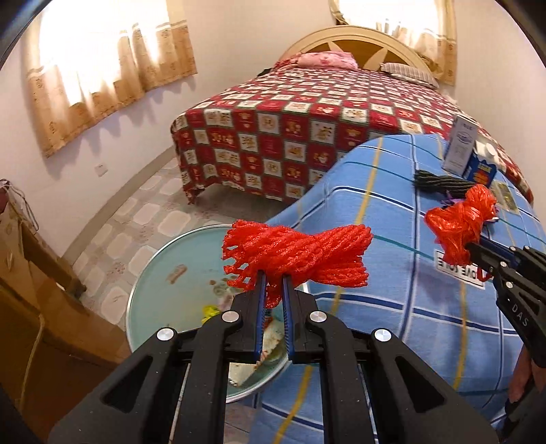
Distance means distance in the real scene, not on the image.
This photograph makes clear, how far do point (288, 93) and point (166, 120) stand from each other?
1.373 metres

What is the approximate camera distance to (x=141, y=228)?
1178 mm

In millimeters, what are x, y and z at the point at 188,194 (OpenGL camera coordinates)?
(-511, 183, -1188)

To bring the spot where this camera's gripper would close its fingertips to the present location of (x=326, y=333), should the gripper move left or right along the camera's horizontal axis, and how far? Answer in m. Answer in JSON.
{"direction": "right", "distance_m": 0.019}

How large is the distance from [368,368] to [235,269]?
9.0cm

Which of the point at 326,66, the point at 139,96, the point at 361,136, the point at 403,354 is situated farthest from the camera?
the point at 326,66

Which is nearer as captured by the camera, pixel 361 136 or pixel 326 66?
pixel 361 136

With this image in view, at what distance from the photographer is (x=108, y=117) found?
3.395ft

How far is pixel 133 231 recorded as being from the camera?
45.71 inches

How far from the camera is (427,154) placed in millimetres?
365

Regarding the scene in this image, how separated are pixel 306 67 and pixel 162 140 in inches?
60.88

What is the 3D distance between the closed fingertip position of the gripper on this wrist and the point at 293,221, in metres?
0.290

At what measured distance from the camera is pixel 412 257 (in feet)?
0.668

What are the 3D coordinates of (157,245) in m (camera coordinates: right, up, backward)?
(-0.663, -0.117, -1.071)

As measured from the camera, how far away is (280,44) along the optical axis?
190.3 centimetres

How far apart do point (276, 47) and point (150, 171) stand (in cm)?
209.8

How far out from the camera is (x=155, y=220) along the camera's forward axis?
1.209m

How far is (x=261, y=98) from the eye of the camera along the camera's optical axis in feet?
2.518

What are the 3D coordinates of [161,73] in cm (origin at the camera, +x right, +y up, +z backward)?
(-93.7, 125.6, -123.3)

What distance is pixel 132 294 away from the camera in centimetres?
21.5

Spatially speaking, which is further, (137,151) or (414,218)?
(137,151)

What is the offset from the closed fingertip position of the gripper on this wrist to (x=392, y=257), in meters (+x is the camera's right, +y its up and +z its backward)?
(0.133, -0.001, -0.075)

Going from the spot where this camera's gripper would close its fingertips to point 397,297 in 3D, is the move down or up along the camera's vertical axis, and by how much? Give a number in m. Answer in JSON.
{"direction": "down", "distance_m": 0.037}

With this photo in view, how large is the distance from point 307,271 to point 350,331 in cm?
5.4

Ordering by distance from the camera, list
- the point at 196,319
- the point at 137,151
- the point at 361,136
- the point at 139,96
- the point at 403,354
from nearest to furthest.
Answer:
the point at 403,354 < the point at 196,319 < the point at 361,136 < the point at 139,96 < the point at 137,151

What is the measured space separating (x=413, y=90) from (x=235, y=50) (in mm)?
2194
